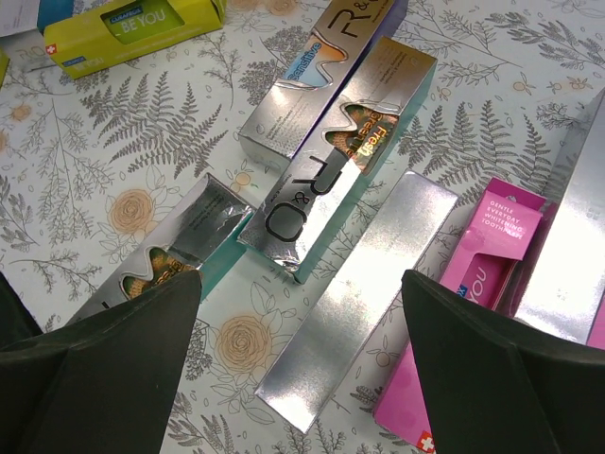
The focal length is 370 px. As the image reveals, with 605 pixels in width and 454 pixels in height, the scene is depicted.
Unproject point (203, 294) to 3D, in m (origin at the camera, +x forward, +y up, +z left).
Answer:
(0.272, -0.047, 0.073)

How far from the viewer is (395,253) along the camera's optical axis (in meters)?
0.22

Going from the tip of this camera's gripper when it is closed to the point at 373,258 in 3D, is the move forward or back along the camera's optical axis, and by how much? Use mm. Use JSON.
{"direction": "forward", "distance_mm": 74}

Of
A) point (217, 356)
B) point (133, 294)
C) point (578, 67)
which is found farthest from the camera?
point (578, 67)

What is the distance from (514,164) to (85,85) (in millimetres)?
390

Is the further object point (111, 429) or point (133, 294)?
point (133, 294)

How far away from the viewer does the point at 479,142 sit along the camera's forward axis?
282mm

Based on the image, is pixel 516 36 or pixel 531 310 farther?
pixel 516 36

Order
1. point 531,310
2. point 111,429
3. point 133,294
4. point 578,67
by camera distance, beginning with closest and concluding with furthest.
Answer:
point 111,429 < point 531,310 < point 133,294 < point 578,67

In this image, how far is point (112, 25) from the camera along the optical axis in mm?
329

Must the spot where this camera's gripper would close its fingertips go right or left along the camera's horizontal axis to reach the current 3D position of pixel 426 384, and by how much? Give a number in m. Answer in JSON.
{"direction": "right", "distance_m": 0.041}

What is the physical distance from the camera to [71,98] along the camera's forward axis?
0.36m

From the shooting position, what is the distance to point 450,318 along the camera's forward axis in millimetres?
99

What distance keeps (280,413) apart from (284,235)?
105mm

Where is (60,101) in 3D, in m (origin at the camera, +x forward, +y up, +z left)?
(0.358, 0.126, 0.236)

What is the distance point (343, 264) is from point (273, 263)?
0.152 ft

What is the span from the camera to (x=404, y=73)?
0.862 ft

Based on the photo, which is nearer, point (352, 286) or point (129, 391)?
point (129, 391)

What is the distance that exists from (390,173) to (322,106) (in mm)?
72

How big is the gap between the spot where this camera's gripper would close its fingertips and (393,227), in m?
0.10

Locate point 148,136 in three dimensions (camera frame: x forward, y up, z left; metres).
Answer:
(0.329, 0.084, 0.137)

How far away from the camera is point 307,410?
0.20 meters

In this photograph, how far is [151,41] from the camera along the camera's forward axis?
13.64 inches

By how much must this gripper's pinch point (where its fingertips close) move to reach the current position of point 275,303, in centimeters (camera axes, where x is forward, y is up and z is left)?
(12.0, -3.3, 1.8)

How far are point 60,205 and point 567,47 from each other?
17.45 inches

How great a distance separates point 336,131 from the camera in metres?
0.26

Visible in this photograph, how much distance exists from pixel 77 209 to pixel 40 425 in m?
0.30
